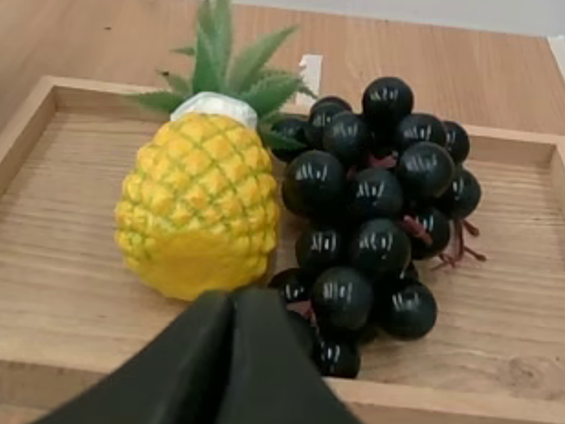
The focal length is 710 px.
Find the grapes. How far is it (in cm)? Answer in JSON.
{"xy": [371, 202], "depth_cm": 24.9}
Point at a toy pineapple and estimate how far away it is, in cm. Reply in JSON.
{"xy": [199, 199], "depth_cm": 23.3}
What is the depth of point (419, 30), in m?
0.482
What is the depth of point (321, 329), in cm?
23.1
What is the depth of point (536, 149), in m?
0.347
